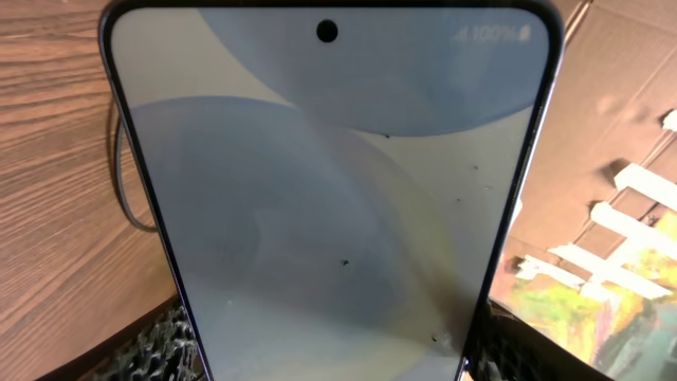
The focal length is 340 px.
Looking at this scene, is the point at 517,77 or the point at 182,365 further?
the point at 182,365

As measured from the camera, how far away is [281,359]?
0.095m

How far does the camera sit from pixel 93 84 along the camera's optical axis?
21.7 centimetres

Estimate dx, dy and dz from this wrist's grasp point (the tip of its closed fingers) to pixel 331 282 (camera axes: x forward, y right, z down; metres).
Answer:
(-0.014, -0.001, -0.012)

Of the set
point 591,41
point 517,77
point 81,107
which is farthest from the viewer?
point 591,41

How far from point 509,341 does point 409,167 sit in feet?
0.143

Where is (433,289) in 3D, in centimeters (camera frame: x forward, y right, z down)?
(8.1, 2.2, 2.3)

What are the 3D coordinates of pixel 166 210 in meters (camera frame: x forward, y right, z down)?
(0.072, -0.037, 0.004)

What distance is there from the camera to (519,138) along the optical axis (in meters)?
0.062

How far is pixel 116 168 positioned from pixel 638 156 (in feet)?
3.316

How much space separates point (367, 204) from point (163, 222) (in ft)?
0.145

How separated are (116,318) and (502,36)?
16.58 inches

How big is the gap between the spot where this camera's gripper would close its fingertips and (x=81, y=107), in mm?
219

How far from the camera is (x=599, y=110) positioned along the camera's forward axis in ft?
2.497

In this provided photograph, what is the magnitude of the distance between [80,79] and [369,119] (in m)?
0.225

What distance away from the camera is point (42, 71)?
0.184m

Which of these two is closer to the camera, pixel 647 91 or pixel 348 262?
pixel 348 262

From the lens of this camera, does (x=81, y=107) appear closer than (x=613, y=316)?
Yes

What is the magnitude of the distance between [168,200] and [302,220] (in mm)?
28

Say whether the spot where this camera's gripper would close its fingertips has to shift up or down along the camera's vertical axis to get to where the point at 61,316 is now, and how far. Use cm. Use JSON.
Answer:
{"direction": "down", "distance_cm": 6.8}

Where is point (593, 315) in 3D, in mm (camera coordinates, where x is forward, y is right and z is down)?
(1031, 772, 379)

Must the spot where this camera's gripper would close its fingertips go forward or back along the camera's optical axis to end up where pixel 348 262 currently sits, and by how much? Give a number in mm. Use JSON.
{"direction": "back", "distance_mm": 17}

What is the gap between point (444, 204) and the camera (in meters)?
0.070

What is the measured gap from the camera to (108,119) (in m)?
0.238

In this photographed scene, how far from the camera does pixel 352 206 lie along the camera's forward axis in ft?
0.232

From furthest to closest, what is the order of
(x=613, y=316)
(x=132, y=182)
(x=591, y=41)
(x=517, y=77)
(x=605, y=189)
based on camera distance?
(x=613, y=316), (x=605, y=189), (x=591, y=41), (x=132, y=182), (x=517, y=77)

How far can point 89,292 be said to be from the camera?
11.54 inches
